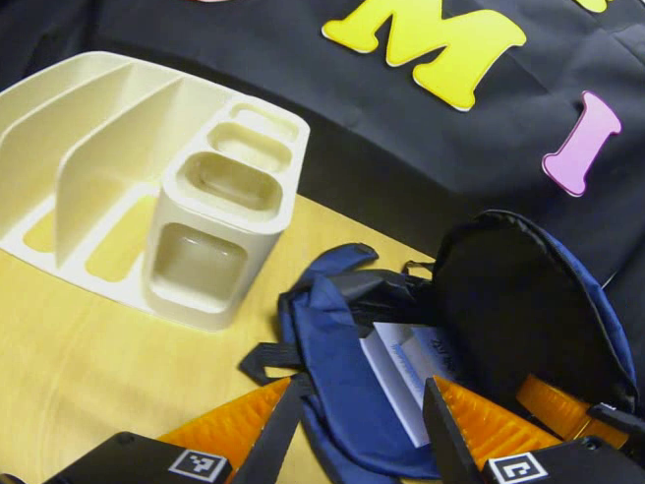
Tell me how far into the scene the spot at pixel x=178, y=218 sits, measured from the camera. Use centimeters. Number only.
19.2
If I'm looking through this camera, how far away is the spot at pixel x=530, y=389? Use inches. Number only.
7.0
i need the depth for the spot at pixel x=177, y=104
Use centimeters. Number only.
30.9
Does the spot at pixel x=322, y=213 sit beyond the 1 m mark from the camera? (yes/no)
No
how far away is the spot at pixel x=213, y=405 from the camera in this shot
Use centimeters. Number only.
20.0
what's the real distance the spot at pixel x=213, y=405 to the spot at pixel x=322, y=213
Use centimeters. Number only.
45.0
